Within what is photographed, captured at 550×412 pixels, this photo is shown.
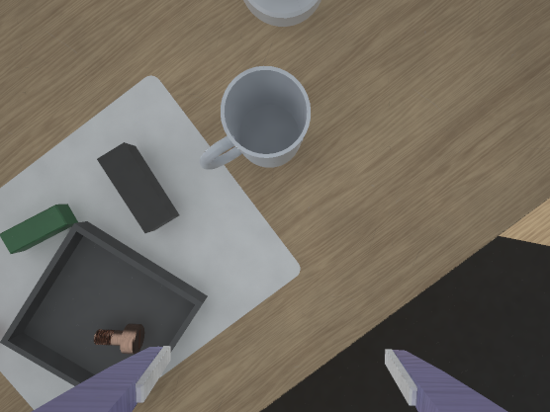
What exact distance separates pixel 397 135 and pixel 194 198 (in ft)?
0.77

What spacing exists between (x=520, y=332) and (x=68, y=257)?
77.9cm

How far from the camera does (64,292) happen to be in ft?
1.23

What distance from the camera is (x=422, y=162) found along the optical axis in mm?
368

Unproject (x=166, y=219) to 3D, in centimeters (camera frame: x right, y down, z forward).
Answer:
(-10.9, 1.4, 34.5)

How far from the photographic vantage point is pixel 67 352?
377 mm

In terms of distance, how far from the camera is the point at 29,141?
14.63 inches

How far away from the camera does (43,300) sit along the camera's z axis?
0.38 m

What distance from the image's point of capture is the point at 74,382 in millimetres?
357

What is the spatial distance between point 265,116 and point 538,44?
0.31 metres

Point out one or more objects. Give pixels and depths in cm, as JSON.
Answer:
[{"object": "tray", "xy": [97, 302], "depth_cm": 37.4}, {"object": "block", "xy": [137, 187], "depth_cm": 34.4}, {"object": "bolt", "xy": [123, 338], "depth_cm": 34.6}, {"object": "mug", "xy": [261, 119], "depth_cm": 36.3}]

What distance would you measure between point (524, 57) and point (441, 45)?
3.68 inches

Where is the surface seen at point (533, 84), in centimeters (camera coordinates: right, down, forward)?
(28.6, -13.4, 36.3)

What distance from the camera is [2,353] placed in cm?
38.1

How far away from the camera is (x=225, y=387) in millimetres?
381
